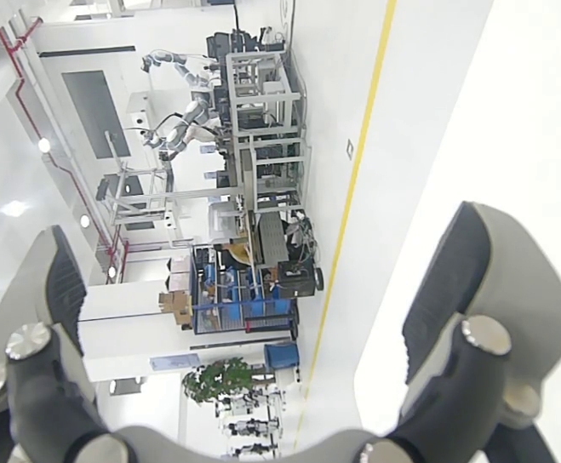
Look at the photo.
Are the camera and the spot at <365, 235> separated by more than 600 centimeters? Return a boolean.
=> False
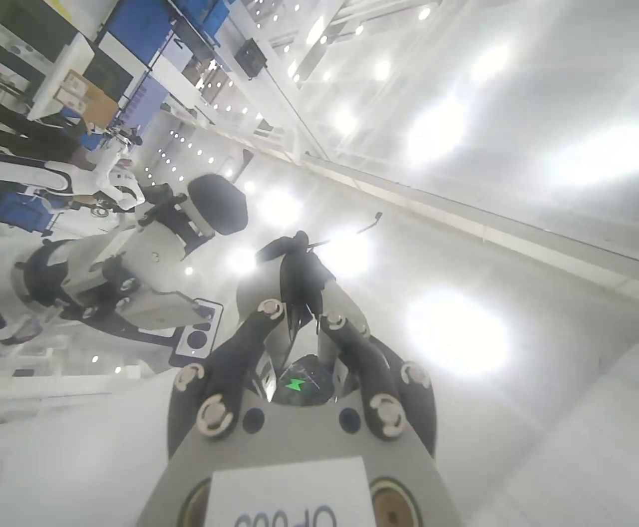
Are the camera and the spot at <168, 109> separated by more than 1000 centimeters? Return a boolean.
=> False
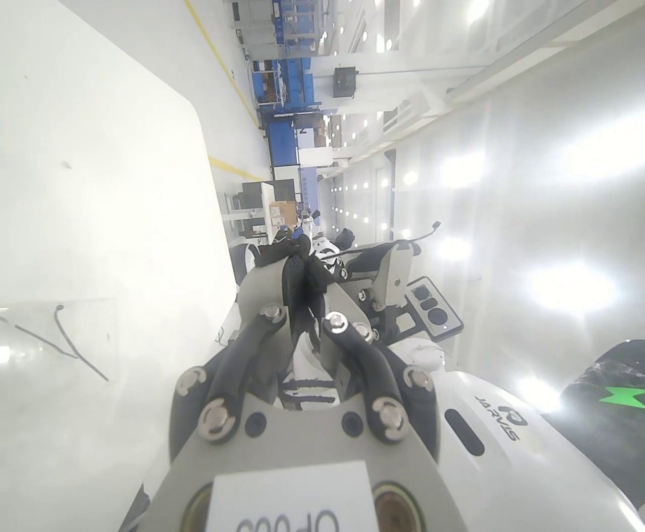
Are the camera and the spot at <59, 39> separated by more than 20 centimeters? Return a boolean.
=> True
